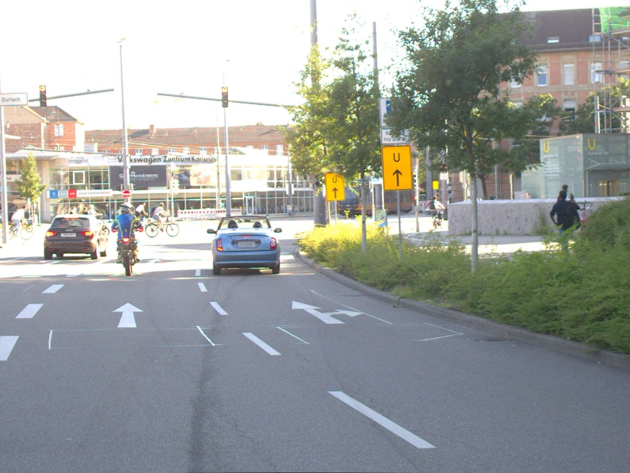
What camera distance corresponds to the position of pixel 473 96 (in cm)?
2001

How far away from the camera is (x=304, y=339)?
16.6 m

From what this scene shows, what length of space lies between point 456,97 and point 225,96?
31683 mm

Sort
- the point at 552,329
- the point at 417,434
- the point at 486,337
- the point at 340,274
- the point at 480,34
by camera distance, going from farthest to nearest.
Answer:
the point at 340,274
the point at 480,34
the point at 486,337
the point at 552,329
the point at 417,434

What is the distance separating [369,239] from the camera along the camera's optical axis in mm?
35753

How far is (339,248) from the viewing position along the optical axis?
34899 mm

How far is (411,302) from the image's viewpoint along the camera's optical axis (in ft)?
73.1

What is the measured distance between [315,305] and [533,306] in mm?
6716

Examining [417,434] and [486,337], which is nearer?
[417,434]

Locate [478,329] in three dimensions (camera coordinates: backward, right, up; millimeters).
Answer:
(-17901, 2159, -1219)

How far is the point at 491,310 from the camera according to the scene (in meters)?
18.7

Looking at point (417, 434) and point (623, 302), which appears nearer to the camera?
point (417, 434)

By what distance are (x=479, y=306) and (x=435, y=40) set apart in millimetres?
4313

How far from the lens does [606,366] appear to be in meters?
13.5

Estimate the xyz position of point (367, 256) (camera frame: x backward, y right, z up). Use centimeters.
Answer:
(-2880, 113, -42)

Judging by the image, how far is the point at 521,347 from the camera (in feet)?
50.7

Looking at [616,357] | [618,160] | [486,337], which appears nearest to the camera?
[616,357]

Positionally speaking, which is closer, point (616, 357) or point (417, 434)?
point (417, 434)

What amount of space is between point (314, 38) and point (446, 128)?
23448 mm

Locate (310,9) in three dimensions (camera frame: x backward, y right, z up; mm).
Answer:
(-43736, -134, 7309)

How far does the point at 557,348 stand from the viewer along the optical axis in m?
15.0

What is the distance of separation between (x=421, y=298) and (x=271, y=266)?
10.6 meters

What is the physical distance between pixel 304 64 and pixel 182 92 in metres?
9.21
